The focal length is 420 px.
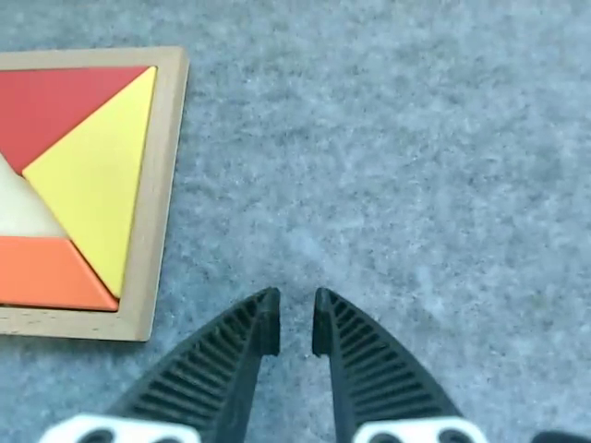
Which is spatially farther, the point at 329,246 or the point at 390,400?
the point at 329,246

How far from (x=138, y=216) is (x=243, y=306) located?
0.222 feet

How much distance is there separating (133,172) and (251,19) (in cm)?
8.7

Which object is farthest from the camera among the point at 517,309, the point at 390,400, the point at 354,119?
the point at 354,119

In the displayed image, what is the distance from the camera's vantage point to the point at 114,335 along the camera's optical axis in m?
0.14

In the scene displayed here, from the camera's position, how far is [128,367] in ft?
0.49

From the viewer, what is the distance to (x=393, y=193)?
0.16 meters

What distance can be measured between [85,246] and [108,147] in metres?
0.04

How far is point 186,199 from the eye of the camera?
166 mm

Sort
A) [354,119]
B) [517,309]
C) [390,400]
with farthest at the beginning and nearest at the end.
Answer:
[354,119] → [517,309] → [390,400]

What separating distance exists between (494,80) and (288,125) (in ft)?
0.28

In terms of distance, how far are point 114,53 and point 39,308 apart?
10.9 cm

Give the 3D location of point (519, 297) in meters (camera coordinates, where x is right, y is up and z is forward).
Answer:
(0.074, -0.026, 0.144)

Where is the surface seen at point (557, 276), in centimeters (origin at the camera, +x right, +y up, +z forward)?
(8.7, -1.9, 14.5)

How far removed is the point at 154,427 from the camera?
0.07 m

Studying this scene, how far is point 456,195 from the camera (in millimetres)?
156

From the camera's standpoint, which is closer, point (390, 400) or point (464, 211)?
point (390, 400)

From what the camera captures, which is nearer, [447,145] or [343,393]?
[343,393]

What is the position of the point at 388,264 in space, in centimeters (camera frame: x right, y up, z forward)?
(3.0, -1.5, 15.1)

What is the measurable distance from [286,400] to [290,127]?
0.10m

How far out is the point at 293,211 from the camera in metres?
0.16

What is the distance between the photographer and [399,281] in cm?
14.9

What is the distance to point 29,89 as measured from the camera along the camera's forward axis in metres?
0.18
